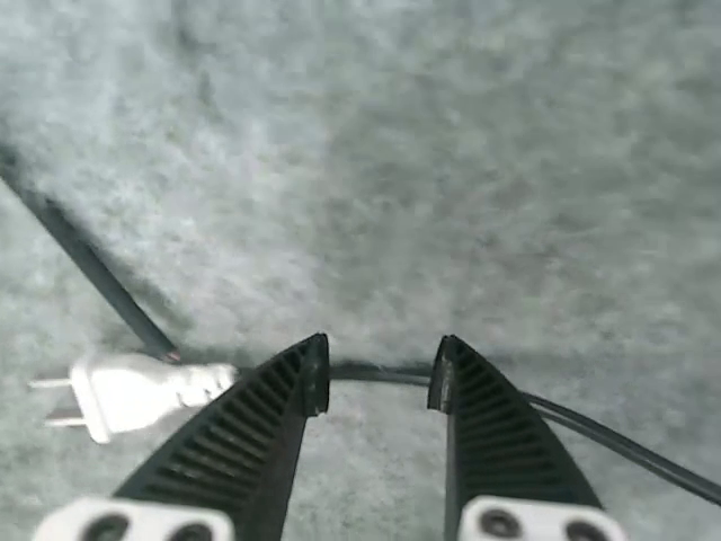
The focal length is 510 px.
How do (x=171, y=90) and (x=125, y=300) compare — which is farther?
(x=125, y=300)

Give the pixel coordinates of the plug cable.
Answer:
[564,418]

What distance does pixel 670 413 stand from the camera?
143 millimetres

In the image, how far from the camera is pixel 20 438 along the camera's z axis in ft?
0.52

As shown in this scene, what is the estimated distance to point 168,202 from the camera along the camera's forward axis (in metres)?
0.12

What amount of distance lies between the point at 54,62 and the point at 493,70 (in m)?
0.10

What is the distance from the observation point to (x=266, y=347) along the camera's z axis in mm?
141

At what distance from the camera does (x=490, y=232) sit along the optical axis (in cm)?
12.4

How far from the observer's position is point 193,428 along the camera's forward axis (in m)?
0.09

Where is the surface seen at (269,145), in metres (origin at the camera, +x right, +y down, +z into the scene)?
(-0.020, -0.028, 0.118)

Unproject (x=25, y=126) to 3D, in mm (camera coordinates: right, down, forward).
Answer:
(-77, -32, 120)

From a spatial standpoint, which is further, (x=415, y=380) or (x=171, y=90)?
(x=415, y=380)

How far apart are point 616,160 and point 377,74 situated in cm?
5.7

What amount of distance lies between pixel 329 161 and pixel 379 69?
0.075 ft

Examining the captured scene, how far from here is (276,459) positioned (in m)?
0.09

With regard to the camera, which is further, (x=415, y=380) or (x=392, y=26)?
(x=415, y=380)

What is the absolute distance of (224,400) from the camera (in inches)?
3.92

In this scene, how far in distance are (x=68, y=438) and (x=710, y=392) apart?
187mm
